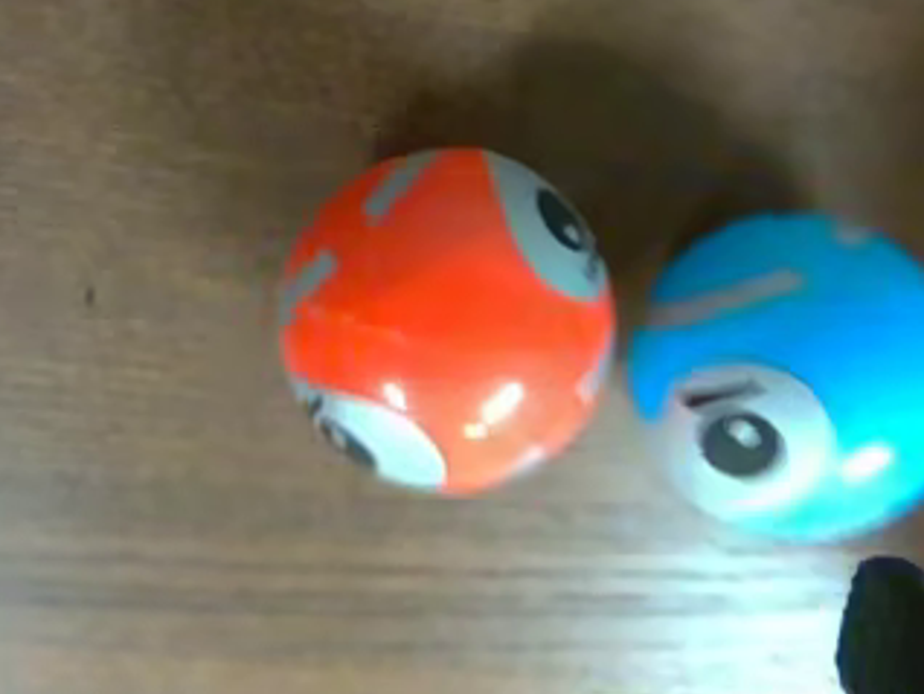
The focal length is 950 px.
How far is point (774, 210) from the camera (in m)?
0.201
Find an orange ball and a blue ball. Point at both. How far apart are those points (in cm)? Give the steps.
Orange ball: pixel (446, 323), depth: about 14.4 cm
Blue ball: pixel (806, 373), depth: about 15.0 cm
Difference across the image: about 5.8 cm
Depth difference = 15.0 - 14.4 = 0.6 cm
Straight-line distance = sqrt(difference across the image^2 + depth difference^2) = sqrt(5.8^2 + 0.6^2) = 5.8 cm
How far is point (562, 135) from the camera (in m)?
0.194
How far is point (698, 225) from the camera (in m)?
0.201
